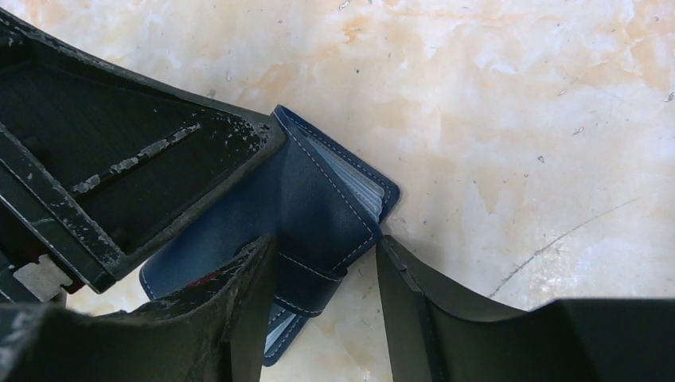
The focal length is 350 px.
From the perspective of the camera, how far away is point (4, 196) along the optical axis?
76 millimetres

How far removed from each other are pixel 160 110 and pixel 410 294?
97 millimetres

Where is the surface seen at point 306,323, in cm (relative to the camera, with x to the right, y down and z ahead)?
(-1.4, 6.1, 16.1)

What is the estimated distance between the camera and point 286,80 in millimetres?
177

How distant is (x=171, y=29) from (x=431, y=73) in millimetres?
153

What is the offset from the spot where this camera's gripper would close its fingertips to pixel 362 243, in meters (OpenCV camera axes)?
(0.014, 0.000, -0.008)

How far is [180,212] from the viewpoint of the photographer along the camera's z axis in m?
0.109

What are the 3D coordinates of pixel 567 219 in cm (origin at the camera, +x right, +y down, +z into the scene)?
(9.2, 1.0, 13.6)

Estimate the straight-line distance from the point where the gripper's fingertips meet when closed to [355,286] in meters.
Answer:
0.026

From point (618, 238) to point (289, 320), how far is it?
13.8 cm

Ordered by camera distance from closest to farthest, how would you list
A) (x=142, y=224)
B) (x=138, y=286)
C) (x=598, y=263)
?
(x=142, y=224) < (x=598, y=263) < (x=138, y=286)

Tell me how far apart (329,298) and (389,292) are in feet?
0.114

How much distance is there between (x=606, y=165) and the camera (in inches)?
5.30

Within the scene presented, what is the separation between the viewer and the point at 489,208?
14.5cm

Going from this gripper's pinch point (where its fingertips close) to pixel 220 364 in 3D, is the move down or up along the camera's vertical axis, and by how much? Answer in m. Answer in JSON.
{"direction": "down", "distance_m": 0.017}

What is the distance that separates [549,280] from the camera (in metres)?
0.136

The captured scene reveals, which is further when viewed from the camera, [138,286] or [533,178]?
[138,286]

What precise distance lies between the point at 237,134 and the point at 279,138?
1.9cm

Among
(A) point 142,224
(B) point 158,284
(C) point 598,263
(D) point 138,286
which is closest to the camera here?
(A) point 142,224

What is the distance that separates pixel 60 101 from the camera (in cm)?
9.5

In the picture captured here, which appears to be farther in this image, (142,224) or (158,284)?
(158,284)

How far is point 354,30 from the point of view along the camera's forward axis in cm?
17.0

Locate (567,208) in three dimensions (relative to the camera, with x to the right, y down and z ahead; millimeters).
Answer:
(92, 6, 137)

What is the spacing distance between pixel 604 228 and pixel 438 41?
104mm

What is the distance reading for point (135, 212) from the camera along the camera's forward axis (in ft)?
0.335

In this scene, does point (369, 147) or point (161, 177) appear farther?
point (369, 147)

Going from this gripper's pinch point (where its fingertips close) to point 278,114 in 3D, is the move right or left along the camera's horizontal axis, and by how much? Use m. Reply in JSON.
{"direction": "left", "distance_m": 0.023}
